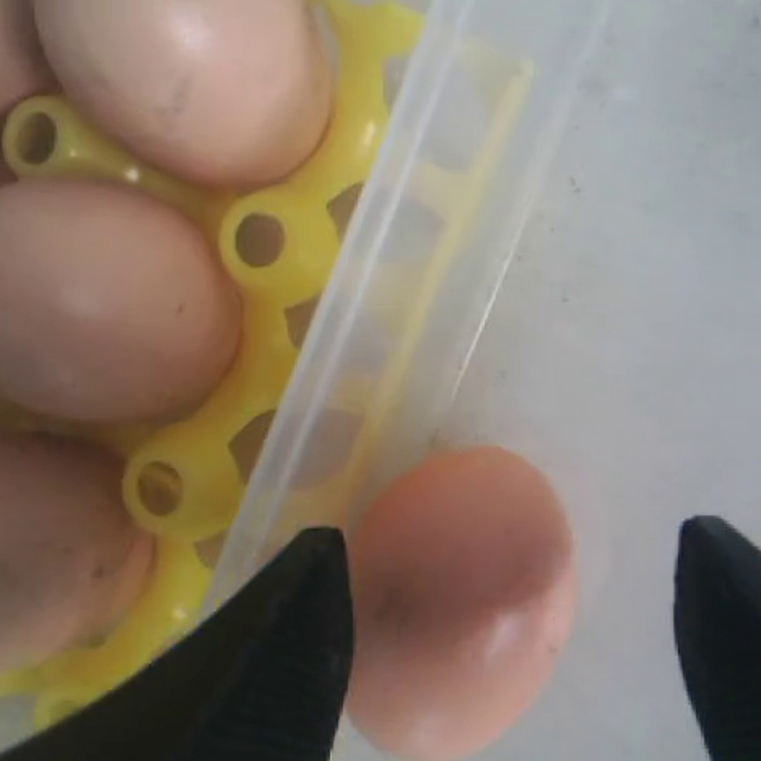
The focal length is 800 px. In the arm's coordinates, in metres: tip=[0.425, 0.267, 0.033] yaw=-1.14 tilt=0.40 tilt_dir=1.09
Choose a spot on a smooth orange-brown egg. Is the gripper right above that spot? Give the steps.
Smooth orange-brown egg: pixel (17, 72)
Spot straight below the gripper: (533, 550)
Gap right in the image ~ -0.089 m
Gap up in the image ~ 0.079 m
Image right, in the arm's axes = (cos(yaw), sin(yaw)) = (cos(-1.14), sin(-1.14)) = (0.418, -0.909)
Image up, in the arm's axes = (-sin(yaw), cos(yaw)) = (0.909, 0.418)
Move = gap right * image right + gap up * image up = -0.089 * (0.418, -0.909) + 0.079 * (0.909, 0.418) = (0.035, 0.114) m
New position = tip + move = (0.425, 0.267) + (0.035, 0.114) = (0.460, 0.381) m
Length of the move = sqrt(0.035**2 + 0.114**2) = 0.119 m
Lined up (within 0.02 m)? 0.119 >= 0.02, so no
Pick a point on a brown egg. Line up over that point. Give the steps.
Brown egg: pixel (67, 561)
Spot straight below the gripper: (533, 550)
Gap right in the image ~ -0.079 m
Gap up in the image ~ -0.003 m
Image right, in the arm's axes = (cos(yaw), sin(yaw)) = (cos(-1.14), sin(-1.14)) = (0.418, -0.909)
Image up, in the arm's axes = (-sin(yaw), cos(yaw)) = (0.909, 0.418)
Move = gap right * image right + gap up * image up = -0.079 * (0.418, -0.909) + (-0.003) * (0.909, 0.418) = (-0.036, 0.071) m
New position = tip + move = (0.425, 0.267) + (-0.036, 0.071) = (0.389, 0.338) m
Length of the move = sqrt((-0.036)**2 + 0.071**2) = 0.080 m
Lined up before the move (within 0.02 m)? 0.080 >= 0.02, so no
